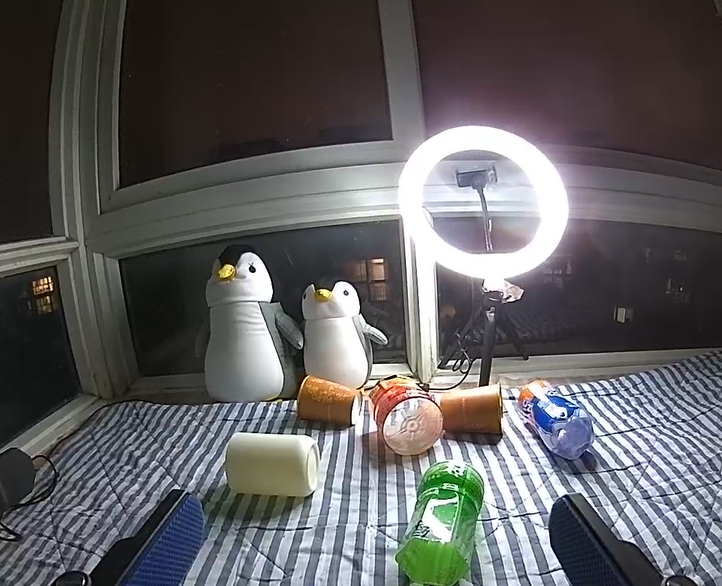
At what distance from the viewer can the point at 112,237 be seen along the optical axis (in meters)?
0.816

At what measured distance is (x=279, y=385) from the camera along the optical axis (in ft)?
2.460

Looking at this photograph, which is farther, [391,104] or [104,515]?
[391,104]

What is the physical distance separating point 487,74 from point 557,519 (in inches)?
33.15

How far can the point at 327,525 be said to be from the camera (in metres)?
0.393

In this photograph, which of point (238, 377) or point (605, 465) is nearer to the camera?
point (605, 465)

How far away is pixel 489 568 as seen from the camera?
305 millimetres

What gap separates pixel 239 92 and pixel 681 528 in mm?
990

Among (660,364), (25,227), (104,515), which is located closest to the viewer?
(104,515)

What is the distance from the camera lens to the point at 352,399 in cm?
61.1

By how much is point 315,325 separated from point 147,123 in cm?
59.2

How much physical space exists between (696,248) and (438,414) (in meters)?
0.782

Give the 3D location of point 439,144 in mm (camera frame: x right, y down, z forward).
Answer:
(112, -222, 593)

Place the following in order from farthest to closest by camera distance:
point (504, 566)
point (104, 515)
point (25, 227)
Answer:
point (25, 227) > point (104, 515) > point (504, 566)

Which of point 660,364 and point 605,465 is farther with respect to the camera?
point 660,364

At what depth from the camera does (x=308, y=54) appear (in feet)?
2.473

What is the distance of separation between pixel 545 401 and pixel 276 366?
46.5 centimetres

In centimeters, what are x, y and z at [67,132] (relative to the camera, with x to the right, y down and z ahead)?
(-66.2, -40.4, 75.3)

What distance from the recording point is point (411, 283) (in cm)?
80.2

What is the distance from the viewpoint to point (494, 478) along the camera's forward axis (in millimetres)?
448

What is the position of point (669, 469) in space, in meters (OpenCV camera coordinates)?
(0.387, 0.200, 0.390)

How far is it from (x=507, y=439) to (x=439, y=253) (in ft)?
1.064

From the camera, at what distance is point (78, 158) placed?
78.4 centimetres
